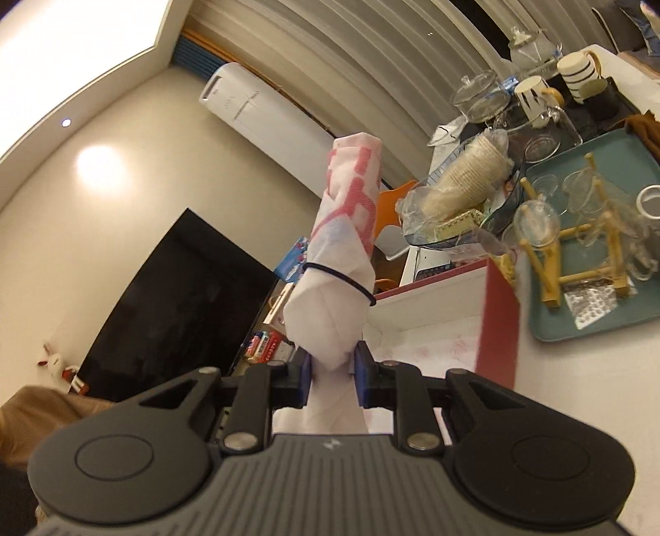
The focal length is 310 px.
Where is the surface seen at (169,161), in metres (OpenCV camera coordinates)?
(-1.001, -0.743, 1.574)

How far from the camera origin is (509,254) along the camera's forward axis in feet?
1.158

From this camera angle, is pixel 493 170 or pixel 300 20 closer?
pixel 493 170

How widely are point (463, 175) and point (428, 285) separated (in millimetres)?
208

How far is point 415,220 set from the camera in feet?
1.610

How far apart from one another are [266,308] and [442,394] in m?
1.655

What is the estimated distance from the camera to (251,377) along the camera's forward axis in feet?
0.288

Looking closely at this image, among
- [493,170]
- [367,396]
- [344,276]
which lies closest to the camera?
[367,396]

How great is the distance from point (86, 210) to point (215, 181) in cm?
82.3

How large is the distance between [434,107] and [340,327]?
2.103 meters

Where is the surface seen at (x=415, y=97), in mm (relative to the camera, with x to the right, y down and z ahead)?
(533, -1219, 1707)

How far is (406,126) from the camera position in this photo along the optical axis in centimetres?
188.6

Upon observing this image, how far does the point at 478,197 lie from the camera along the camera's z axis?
452 mm

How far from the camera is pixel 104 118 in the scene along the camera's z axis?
1.331m

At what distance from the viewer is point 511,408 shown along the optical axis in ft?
0.228

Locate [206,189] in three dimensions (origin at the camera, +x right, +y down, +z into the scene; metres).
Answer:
(-0.771, -0.572, 1.689)

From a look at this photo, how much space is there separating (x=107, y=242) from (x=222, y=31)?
5.110 feet

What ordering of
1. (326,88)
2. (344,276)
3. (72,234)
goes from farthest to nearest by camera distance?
(326,88), (72,234), (344,276)

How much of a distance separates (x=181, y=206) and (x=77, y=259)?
2.228 feet

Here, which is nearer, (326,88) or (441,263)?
(441,263)

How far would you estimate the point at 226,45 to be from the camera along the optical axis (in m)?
1.556

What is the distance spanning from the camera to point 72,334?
1077 mm

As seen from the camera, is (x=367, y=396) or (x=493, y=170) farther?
(x=493, y=170)
